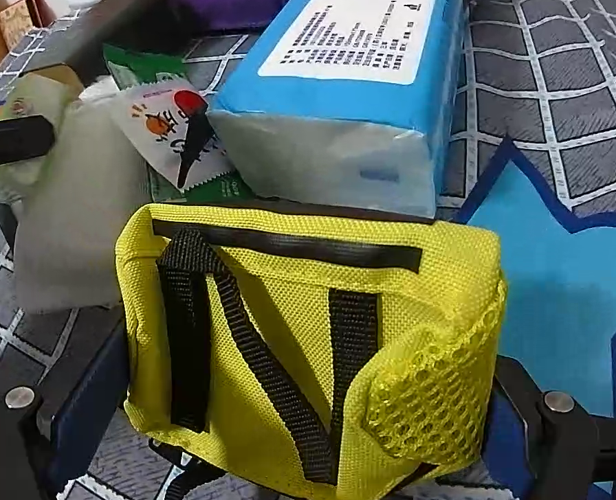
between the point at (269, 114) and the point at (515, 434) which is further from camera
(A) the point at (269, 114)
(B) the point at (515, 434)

(A)

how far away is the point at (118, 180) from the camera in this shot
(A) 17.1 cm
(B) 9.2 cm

(A)

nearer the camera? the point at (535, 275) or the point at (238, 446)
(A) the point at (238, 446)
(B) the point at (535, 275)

(A)

